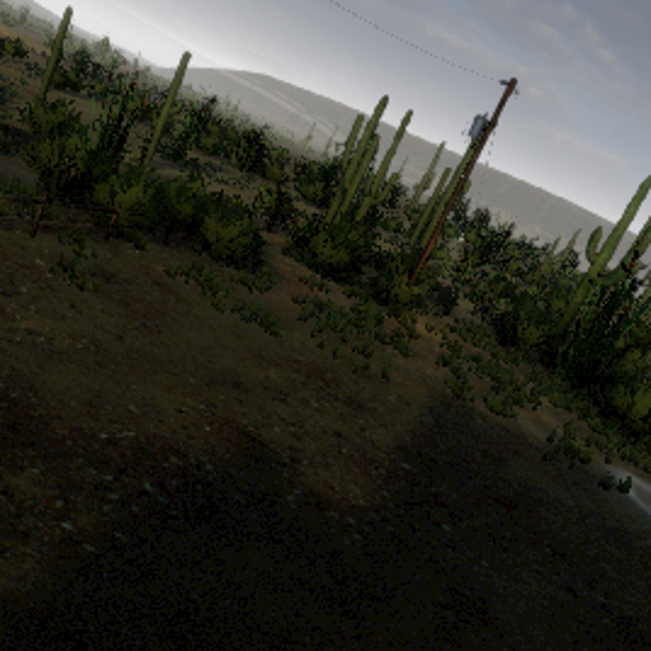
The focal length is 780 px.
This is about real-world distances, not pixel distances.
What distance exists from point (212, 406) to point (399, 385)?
7795mm

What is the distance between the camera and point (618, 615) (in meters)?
11.0

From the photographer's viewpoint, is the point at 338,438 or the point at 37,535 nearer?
the point at 37,535

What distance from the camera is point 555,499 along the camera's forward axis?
591 inches

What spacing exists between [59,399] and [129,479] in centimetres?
185

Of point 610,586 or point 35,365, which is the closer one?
point 35,365

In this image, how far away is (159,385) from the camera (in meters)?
11.1

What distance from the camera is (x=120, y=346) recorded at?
1206 centimetres

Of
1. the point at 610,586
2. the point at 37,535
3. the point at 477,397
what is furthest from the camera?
the point at 477,397

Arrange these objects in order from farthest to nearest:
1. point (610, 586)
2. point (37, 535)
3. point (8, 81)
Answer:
point (8, 81) > point (610, 586) > point (37, 535)

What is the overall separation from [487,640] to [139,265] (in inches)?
451

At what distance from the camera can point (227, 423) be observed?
1091 centimetres

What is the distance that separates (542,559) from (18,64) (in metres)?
73.3

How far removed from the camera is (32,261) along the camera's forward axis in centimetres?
1415

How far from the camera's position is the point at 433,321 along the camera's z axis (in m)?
28.5

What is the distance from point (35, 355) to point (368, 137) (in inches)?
1250

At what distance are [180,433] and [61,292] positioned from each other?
15.9 feet

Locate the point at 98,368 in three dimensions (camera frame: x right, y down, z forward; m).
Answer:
(-3.27, 0.62, 10.78)

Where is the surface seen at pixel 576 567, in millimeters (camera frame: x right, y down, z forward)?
(3768, 3714, 12161)

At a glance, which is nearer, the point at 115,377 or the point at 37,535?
the point at 37,535

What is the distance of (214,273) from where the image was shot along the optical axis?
18507mm

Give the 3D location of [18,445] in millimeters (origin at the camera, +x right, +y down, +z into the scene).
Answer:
(-3183, 1244, 7654)

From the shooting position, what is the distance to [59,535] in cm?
638
